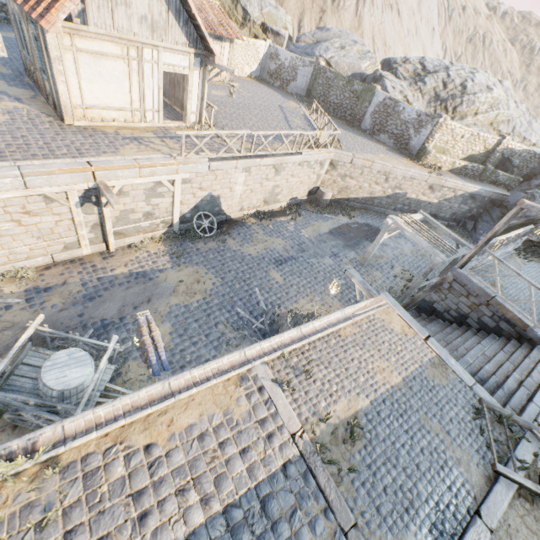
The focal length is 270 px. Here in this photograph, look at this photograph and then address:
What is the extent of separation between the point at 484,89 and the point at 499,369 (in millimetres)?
30518

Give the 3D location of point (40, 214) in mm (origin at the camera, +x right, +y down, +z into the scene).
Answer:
(-7245, -1741, 8508)

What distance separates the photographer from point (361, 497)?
4.34 m

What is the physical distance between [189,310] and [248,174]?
24.0 feet

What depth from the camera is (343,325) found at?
6.79 metres

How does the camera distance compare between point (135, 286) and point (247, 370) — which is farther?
point (135, 286)

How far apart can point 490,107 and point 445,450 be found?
33.1 m

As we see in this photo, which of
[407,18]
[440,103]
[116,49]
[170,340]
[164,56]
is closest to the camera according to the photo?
[170,340]

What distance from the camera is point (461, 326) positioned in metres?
10.7

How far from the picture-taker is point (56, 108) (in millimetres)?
10461

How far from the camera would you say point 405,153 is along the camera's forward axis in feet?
69.6

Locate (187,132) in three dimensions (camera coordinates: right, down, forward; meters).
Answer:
(-3.04, -5.11, 9.99)

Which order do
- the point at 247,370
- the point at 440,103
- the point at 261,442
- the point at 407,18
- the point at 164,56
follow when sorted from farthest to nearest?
the point at 407,18 > the point at 440,103 > the point at 164,56 > the point at 247,370 > the point at 261,442

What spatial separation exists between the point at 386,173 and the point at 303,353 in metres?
16.5

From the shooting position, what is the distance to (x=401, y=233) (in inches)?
742

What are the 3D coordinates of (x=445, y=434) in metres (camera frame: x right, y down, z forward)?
(3.57, 3.35, 5.51)

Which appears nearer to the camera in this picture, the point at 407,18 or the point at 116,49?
the point at 116,49

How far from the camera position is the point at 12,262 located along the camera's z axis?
8.88 metres

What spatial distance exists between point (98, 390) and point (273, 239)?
995 cm

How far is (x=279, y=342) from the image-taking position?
19.5 feet

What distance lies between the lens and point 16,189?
25.0ft

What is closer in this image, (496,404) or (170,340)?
(496,404)

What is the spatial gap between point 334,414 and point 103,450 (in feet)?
12.7
